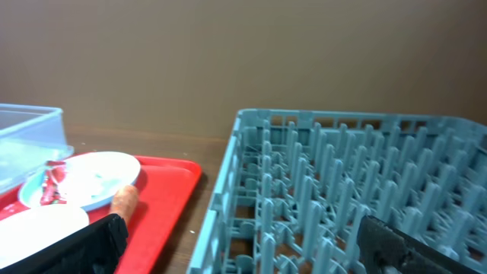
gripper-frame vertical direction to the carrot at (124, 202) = down
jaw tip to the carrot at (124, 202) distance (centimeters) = 32.1
